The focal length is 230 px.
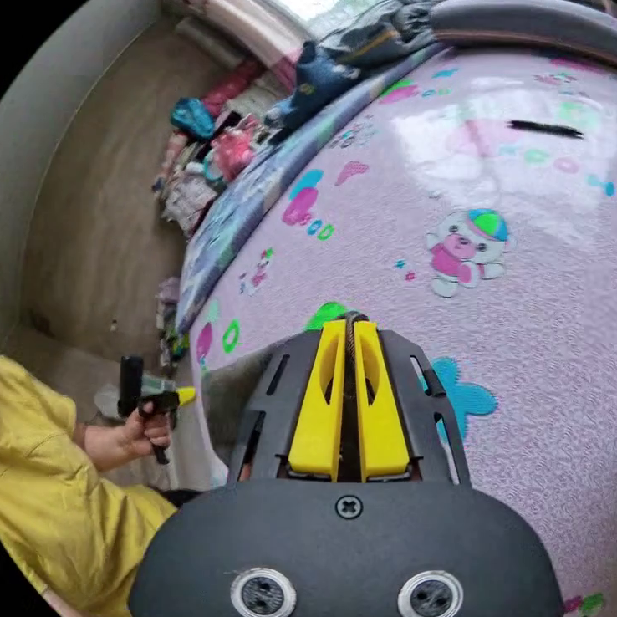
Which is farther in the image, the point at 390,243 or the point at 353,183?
the point at 353,183

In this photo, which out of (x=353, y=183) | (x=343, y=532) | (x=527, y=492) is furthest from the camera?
(x=353, y=183)

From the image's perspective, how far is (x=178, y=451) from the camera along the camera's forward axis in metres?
2.500

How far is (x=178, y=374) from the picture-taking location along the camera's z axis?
3.229m

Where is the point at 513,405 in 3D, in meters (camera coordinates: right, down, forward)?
(0.195, 0.093, 0.156)

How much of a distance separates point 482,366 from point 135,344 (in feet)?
13.965

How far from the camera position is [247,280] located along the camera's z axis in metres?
0.677

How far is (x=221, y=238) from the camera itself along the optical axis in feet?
2.973

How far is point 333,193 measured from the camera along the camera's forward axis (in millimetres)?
530

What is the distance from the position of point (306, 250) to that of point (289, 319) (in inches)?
6.34

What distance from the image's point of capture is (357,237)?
408 millimetres

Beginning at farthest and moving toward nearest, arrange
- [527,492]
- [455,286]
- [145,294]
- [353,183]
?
[145,294], [353,183], [455,286], [527,492]

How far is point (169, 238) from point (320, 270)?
292.8cm

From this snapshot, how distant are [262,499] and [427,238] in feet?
1.136

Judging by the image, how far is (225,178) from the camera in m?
1.525

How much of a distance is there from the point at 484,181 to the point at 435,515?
1.321ft

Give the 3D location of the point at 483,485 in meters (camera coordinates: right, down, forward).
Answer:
(0.165, 0.173, 0.144)

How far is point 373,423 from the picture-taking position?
66 millimetres

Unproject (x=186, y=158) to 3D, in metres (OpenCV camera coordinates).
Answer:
(-1.265, -1.484, 1.952)

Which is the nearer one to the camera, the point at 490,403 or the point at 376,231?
the point at 490,403

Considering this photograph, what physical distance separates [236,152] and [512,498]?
179.8 cm

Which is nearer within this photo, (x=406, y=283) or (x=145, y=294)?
(x=406, y=283)

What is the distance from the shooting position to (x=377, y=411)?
0.227 ft
